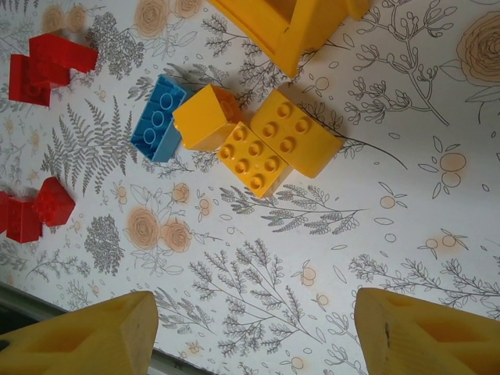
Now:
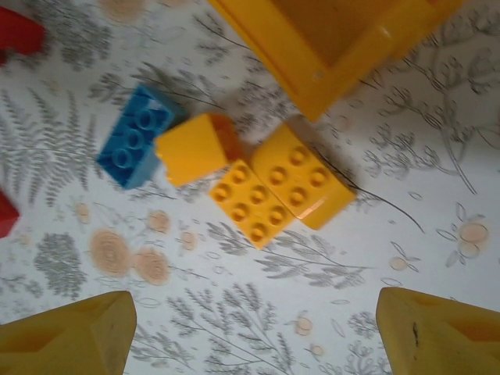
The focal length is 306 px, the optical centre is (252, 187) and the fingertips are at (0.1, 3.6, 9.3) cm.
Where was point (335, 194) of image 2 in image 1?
[321, 138]
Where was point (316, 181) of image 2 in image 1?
[301, 128]
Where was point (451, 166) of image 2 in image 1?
[423, 103]
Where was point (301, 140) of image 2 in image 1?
[289, 98]
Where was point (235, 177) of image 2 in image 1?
[236, 136]
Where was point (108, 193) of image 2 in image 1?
[141, 174]
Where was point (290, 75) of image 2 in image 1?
[268, 40]
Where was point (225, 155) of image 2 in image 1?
[227, 117]
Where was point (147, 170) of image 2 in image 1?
[169, 145]
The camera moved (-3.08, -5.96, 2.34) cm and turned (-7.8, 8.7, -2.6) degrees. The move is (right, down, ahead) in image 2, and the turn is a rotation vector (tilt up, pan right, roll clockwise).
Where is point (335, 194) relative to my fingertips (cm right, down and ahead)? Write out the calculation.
Match in image 1: (321, 138)
Lens distortion: small
Corrected for the turn = (321, 138) rotated by (7.8, -8.7, 2.6) degrees = (278, 98)
Shift in y = 98 - 194 = -96 px
Pixels from centre = 98 - 187 = -89 px
Depth = (focal length * move down - pixels from centre * move ahead) / shift = (306 * (-5.96) - (-89) * 2.34) / (-96) = (-1823.76 - (-208.26)) / (-96) = -1615.5 / (-96) = 16.8 cm
Right of the camera = (x - centre x) * depth / focal length = (335 - 252) * 16.8 / 306 = 4.6 cm
Down from the camera = (y - centre y) * depth / focal length = (194 - 187) * 16.8 / 306 = 0.4 cm
From the fingertips = (right, down, depth) - fingertips = (4.6, 0.4, 16.8) - (0.1, 3.6, 9.3) = (4.5, -3.2, 7.5) cm
Would closing now pinch that exact spot? no
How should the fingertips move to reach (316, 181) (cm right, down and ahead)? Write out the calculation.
Match in image 1: (301, 128)
Lens distortion: small
Corrected for the turn = (301, 128) rotated by (7.8, -8.7, 2.6) degrees = (259, 86)
Shift in y = 86 - 181 = -95 px
Pixels from centre = 86 - 187 = -101 px
Depth = (focal length * move down - pixels from centre * move ahead) / shift = (306 * (-5.96) - (-101) * 2.34) / (-95) = (-1823.76 - (-236.34)) / (-95) = -1587.42 / (-95) = 16.7 cm
Right of the camera = (x - centre x) * depth / focal length = (316 - 252) * 16.7 / 306 = 3.5 cm
Down from the camera = (y - centre y) * depth / focal length = (181 - 187) * 16.7 / 306 = -0.3 cm
From the fingertips = (right, down, depth) - fingertips = (3.5, -0.3, 16.7) - (0.1, 3.6, 9.3) = (3.4, -3.9, 7.4) cm
Would closing now pinch that exact spot? no
